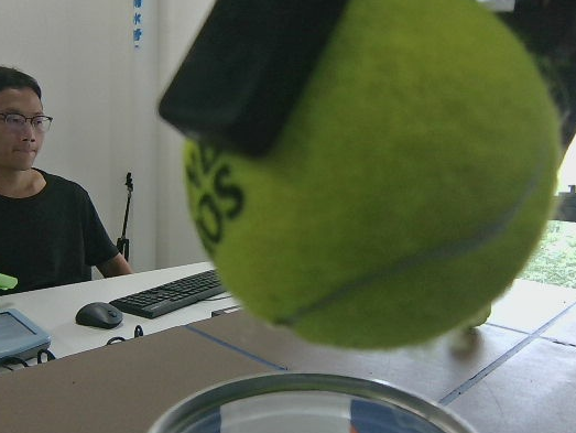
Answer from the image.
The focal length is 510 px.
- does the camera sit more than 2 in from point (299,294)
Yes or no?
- Yes
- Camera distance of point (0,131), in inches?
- About 52.6 in from the camera.
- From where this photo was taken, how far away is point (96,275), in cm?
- It's roughly 165.8 cm from the lens.
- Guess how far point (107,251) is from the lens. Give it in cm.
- Estimated at 161.0 cm.
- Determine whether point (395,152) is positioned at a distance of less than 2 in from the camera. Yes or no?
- No
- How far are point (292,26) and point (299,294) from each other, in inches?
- Approximately 2.3 in.
